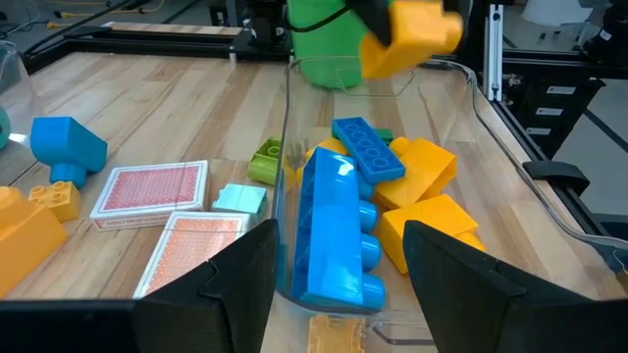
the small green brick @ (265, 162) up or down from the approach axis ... down
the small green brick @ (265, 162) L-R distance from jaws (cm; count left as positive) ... +6.2
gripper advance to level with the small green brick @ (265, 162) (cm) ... 20.9
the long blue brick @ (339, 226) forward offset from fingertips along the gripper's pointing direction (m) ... 0.103
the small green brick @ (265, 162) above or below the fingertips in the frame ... above
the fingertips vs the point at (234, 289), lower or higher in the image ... higher
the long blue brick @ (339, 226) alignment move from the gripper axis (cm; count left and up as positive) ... [-0.6, -5.2]
